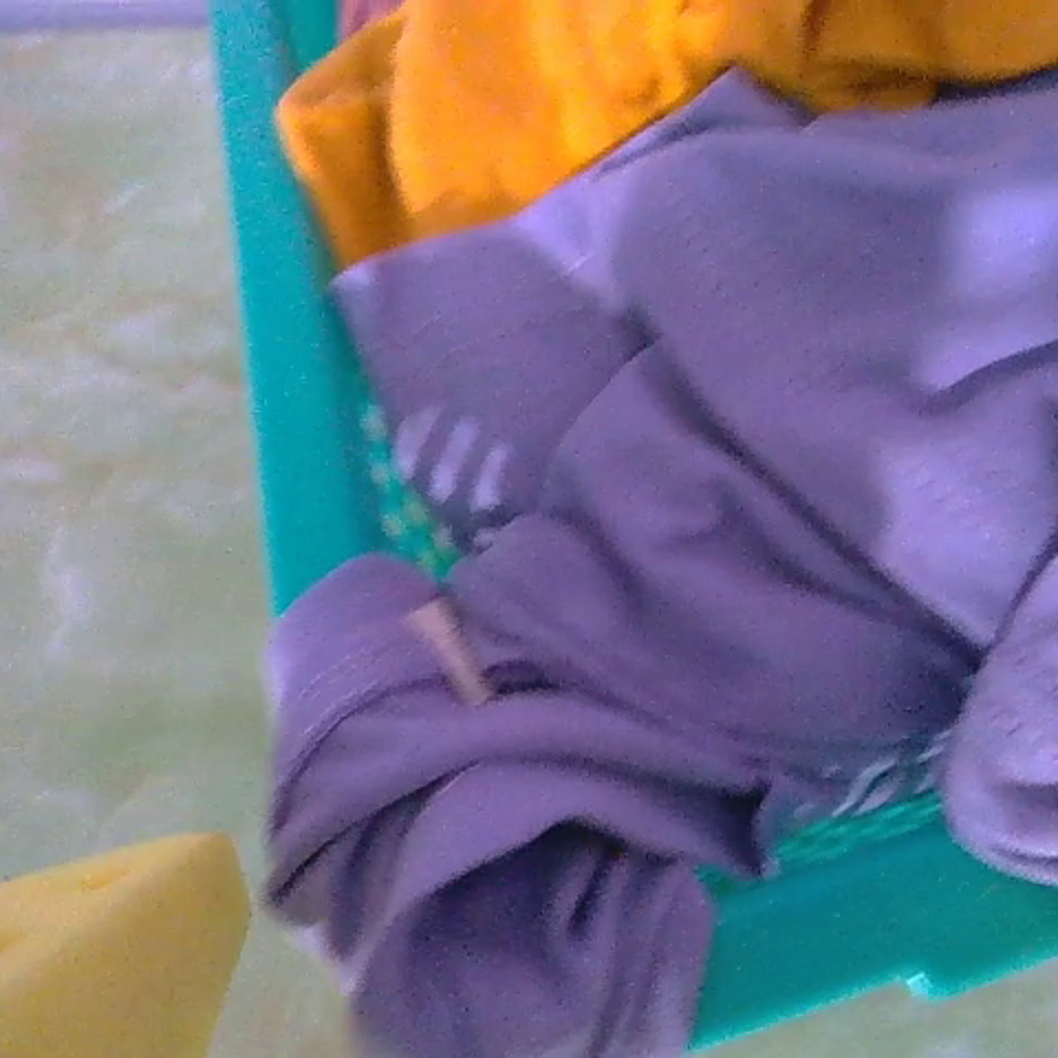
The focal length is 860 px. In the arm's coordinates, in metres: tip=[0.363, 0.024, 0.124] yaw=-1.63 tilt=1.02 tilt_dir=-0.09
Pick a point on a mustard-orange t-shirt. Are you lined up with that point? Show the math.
Mustard-orange t-shirt: at (580, 89)
Spot straight below the gripper: (666, 878)
Offset right in the image ≈ -0.013 m
Offset up in the image ≈ 0.136 m
Image right, in the arm's axes = (cos(yaw), sin(yaw)) = (cos(-1.63), sin(-1.63)) = (-0.059, -0.998)
Image up, in the arm's axes = (-sin(yaw), cos(yaw)) = (0.998, -0.059)
Move = offset right · image right + offset up · image up = -0.013 · (-0.059, -0.998) + 0.136 · (0.998, -0.059) = (0.136, 0.005) m
Goal = tip + move = (0.363, 0.024) + (0.136, 0.005) = (0.499, 0.029) m
Length of the move = √(0.136² + 0.005²) = 0.136 m
Lined up (within 0.02 m)? 0.136 ≥ 0.02, so no
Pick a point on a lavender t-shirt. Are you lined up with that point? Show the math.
Lavender t-shirt: at (823, 441)
Spot straight below the gripper: (666, 878)
Offset right in the image ≈ 0.025 m
Offset up in the image ≈ 0.059 m
Image right, in the arm's axes = (cos(yaw), sin(yaw)) = (cos(-1.63), sin(-1.63)) = (-0.059, -0.998)
Image up, in the arm's axes = (-sin(yaw), cos(yaw)) = (0.998, -0.059)
Move = offset right · image right + offset up · image up = 0.025 · (-0.059, -0.998) + 0.059 · (0.998, -0.059) = (0.057, -0.028) m
Goal = tip + move = (0.363, 0.024) + (0.057, -0.028) = (0.420, -0.004) m
Length of the move = √(0.057² + (-0.028)²) = 0.064 m
Lined up (within 0.02 m)? 0.064 ≥ 0.02, so no
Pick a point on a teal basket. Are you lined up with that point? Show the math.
Teal basket: at (294, 397)
Spot straight below the gripper: (666, 878)
Offset right in the image ≈ -0.056 m
Offset up in the image ≈ 0.071 m
Image right, in the arm's axes = (cos(yaw), sin(yaw)) = (cos(-1.63), sin(-1.63)) = (-0.059, -0.998)
Image up, in the arm's axes = (-sin(yaw), cos(yaw)) = (0.998, -0.059)
Move = offset right · image right + offset up · image up = -0.056 · (-0.059, -0.998) + 0.071 · (0.998, -0.059) = (0.074, 0.052) m
Goal = tip + move = (0.363, 0.024) + (0.074, 0.052) = (0.437, 0.076) m
Length of the move = √(0.074² + 0.052²) = 0.090 m
Lined up (within 0.02 m)? 0.090 ≥ 0.02, so no
